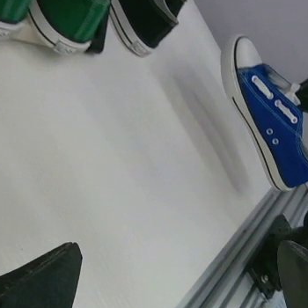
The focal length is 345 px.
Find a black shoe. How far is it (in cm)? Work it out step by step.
Pixel: (143, 12)
Opposite edges: (114, 26), (175, 26)
Span in the image = 175 - 114 = 61 px
Real span ~ 9.0 cm
Depth = focal length * real span / span in the image = 345 * 9.0 / 61 = 50.9 cm
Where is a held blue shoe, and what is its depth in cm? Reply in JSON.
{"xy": [272, 127], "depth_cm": 51.6}
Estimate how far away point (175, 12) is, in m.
0.556
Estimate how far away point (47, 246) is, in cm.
32.4
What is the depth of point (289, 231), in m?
0.596
